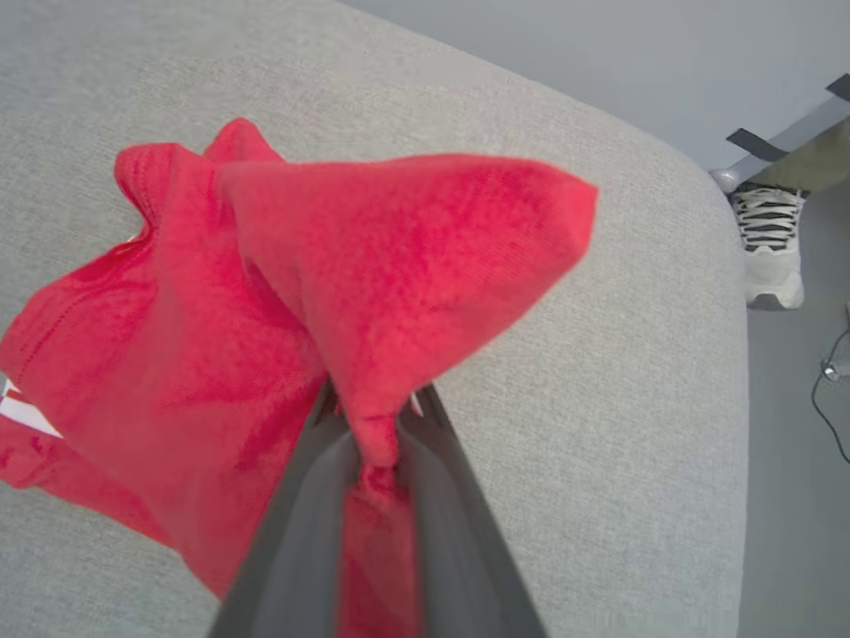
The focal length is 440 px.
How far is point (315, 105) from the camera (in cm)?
28.0
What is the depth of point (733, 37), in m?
0.40
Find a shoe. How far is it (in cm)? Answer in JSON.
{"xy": [767, 205], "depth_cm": 63.2}
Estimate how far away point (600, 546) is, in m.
0.23
